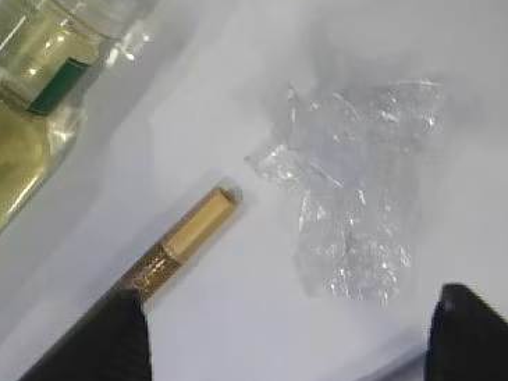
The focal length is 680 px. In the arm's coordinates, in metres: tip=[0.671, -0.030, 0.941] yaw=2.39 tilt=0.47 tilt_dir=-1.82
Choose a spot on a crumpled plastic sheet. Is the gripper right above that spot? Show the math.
Crumpled plastic sheet: at (355, 196)
Spot straight below the gripper: (368, 220)
Gap right in the image: about -0.005 m
Gap up in the image: about 0.010 m
Image right, in the arm's axes = (cos(yaw), sin(yaw)) = (cos(2.39), sin(2.39)) = (-0.731, 0.683)
Image up, in the arm's axes = (-sin(yaw), cos(yaw)) = (-0.683, -0.731)
Move = gap right * image right + gap up * image up = -0.005 * (-0.731, 0.683) + 0.010 * (-0.683, -0.731) = (-0.003, -0.011) m
Goal = tip + move = (0.671, -0.030) + (-0.003, -0.011) = (0.668, -0.041) m
Distance to move = sqrt((-0.003)^2 + (-0.011)^2) = 0.011 m
Lined up (within 0.02 m)? 0.011 < 0.02, so yes
